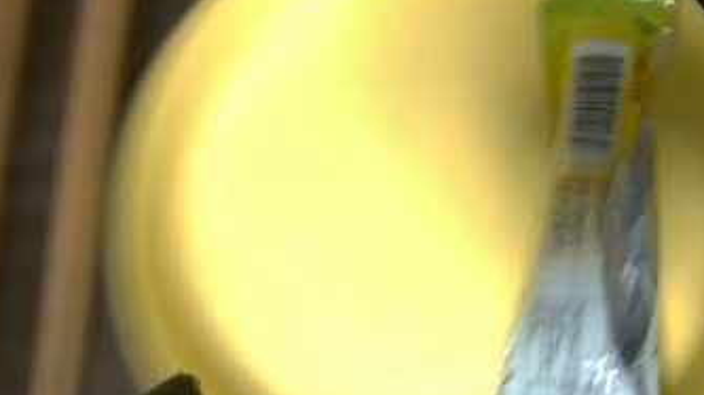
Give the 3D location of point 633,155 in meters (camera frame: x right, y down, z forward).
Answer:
(0.077, -0.012, 0.180)

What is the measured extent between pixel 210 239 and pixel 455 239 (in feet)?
0.249

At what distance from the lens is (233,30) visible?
0.708 feet

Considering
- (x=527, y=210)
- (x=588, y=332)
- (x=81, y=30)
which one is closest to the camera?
(x=588, y=332)

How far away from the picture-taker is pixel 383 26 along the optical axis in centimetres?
21.0

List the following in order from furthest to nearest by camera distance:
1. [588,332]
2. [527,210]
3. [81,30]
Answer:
[81,30] > [527,210] > [588,332]

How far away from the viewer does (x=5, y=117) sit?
247 millimetres

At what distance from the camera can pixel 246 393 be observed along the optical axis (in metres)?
0.214

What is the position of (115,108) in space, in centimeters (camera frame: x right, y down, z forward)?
(-7.7, -2.9, 23.9)

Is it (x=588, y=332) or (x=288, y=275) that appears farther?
(x=288, y=275)

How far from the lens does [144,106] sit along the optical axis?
221 millimetres

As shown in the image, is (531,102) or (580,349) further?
(531,102)

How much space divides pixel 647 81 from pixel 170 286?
0.153 m

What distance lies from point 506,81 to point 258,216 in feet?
0.285

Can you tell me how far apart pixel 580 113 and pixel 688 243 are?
0.047 m

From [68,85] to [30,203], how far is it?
0.136 ft

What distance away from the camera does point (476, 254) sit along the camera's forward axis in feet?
0.660

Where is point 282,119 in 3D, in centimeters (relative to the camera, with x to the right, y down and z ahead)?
(-2.1, -2.4, 21.9)

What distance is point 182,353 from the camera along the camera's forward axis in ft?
0.699

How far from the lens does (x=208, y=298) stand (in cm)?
21.9

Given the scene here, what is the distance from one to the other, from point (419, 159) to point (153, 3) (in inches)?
4.23

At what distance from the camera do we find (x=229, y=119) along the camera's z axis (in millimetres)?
219

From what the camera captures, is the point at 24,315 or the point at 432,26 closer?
the point at 432,26
